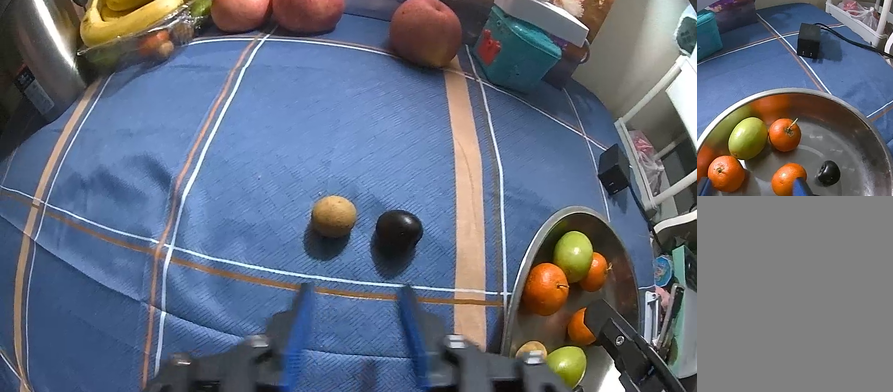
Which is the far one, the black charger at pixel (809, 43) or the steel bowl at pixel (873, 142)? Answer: The black charger
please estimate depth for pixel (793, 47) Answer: 30.8 cm
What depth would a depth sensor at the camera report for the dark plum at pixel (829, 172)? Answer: 15.5 cm
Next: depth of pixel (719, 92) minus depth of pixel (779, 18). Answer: -15.3 cm
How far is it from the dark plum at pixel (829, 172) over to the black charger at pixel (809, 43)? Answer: 19.9 cm
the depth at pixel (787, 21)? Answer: 37.4 cm
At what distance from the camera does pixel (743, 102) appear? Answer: 18.4 cm
